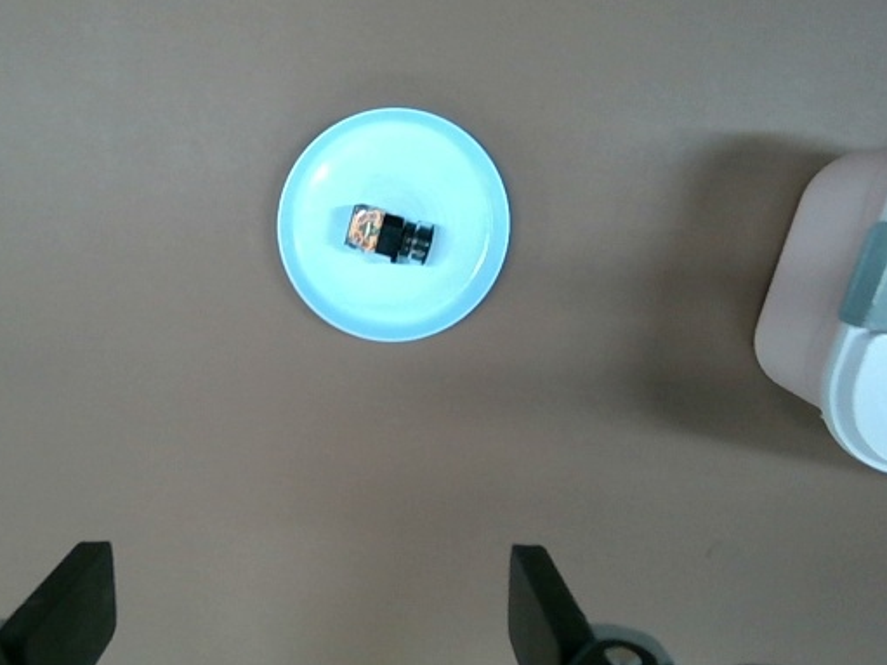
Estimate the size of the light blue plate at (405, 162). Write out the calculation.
Physical size ≈ 18.7 cm
Opposite edges: (394, 108), (394, 341)
Size in the image = 341 − 108 = 233 px
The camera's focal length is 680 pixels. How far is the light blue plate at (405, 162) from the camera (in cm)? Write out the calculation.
Depth = focal length × physical size / size in the image = 680 × 18.7 / 233 = 54.6 cm
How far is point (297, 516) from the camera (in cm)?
61.3
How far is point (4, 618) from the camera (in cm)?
64.1
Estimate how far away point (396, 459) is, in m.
0.600
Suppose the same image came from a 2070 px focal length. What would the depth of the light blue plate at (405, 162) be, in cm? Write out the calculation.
Depth = focal length × physical size / size in the image = 2070 × 18.7 / 233 = 166.1 cm
